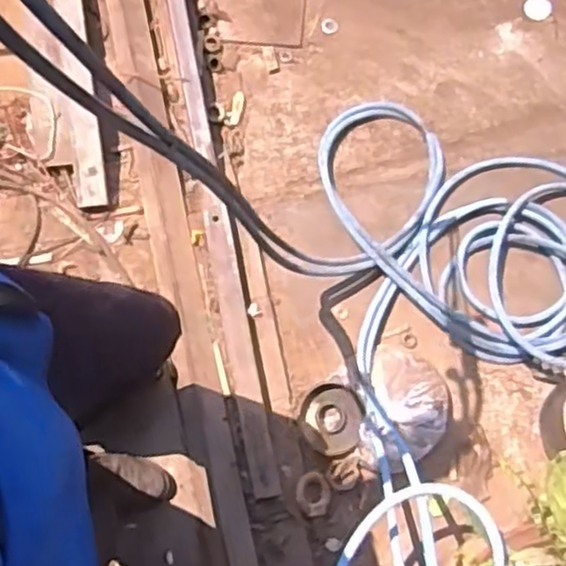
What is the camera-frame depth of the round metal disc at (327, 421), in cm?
130.9
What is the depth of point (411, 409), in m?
1.287
